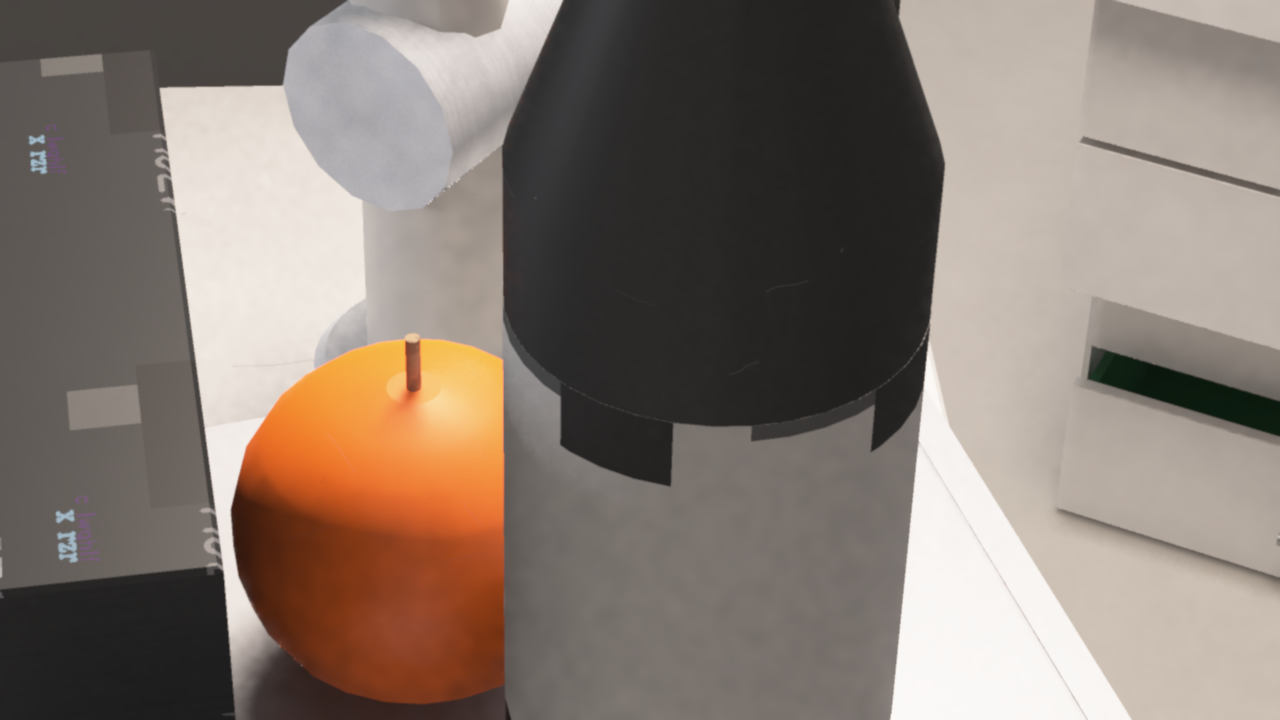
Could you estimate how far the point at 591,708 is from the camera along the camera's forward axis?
45.3 centimetres

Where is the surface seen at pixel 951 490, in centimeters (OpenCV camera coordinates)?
(5.8, 2.4, 58.3)

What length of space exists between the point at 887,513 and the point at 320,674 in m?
0.122

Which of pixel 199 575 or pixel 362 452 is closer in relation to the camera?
pixel 199 575

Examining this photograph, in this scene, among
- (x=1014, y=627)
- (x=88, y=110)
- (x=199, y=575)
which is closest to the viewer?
(x=199, y=575)

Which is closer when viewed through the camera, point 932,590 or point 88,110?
point 88,110

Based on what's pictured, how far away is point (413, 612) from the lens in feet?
1.646

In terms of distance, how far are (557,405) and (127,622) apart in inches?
2.53

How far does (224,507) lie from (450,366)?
0.077 meters

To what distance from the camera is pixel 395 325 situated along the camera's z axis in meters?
1.053

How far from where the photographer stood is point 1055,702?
21.26 inches

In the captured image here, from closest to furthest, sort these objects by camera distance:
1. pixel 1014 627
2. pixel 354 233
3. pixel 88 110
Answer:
pixel 88 110, pixel 1014 627, pixel 354 233

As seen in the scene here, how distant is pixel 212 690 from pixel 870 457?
95 mm

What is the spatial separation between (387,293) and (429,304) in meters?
0.015

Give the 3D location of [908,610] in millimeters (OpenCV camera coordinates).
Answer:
(48, 45, 558)

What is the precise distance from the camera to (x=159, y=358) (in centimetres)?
44.9

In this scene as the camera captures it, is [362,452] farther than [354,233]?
No

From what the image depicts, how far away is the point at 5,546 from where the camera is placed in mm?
416

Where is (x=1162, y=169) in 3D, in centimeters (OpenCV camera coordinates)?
(36.9, -13.5, 221.7)

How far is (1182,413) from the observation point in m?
2.431

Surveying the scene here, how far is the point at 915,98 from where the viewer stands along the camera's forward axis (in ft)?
1.353

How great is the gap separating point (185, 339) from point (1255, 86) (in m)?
1.768

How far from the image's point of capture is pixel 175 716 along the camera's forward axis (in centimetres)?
42.8
